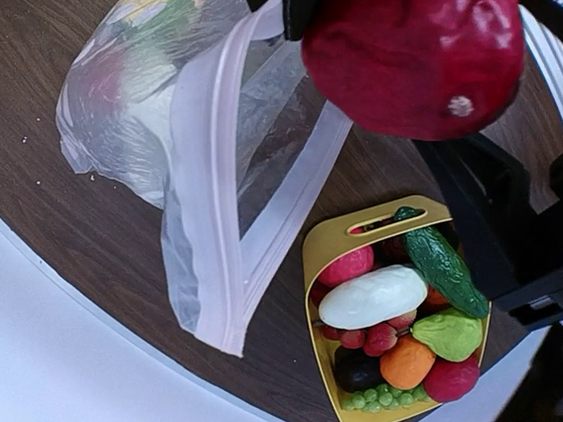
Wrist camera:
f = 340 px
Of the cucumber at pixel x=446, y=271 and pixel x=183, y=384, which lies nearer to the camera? Of the two, the cucumber at pixel x=446, y=271 and pixel x=183, y=384, the one nearest the camera is the cucumber at pixel x=446, y=271.
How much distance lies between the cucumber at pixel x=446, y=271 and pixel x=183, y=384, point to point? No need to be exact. The cucumber at pixel x=446, y=271 and pixel x=183, y=384 are 17 in apart.
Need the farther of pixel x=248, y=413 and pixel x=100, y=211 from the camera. Depth comparison of pixel x=248, y=413 and pixel x=100, y=211: the farther is pixel x=248, y=413.
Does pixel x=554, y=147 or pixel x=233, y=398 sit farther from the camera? In terms of distance to the camera, between pixel x=554, y=147 and pixel x=233, y=398 the larger belongs to pixel x=233, y=398.
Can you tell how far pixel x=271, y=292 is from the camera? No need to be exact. The z-distance from the camera to pixel x=271, y=292 is 17 in.
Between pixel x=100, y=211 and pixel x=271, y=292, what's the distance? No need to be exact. Straight-line distance, pixel x=100, y=211 to pixel x=271, y=292: 10 in.
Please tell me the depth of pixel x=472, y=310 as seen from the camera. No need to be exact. The distance from the camera to pixel x=472, y=310 is 13 in.
